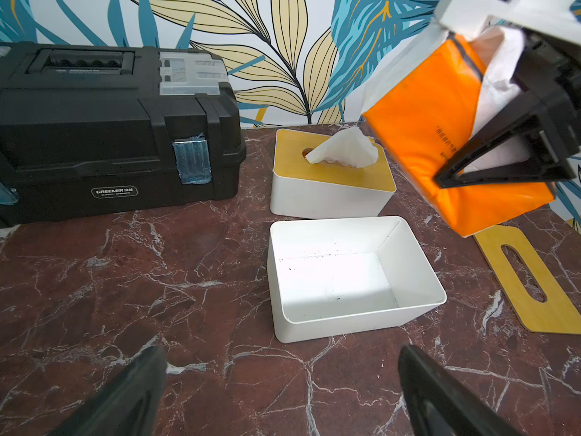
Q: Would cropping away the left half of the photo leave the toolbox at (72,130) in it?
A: No
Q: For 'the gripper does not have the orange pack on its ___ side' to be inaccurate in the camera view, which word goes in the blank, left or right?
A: Right
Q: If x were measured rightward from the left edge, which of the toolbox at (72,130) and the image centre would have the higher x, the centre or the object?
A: The centre
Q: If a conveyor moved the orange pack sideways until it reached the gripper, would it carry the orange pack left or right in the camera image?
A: Left
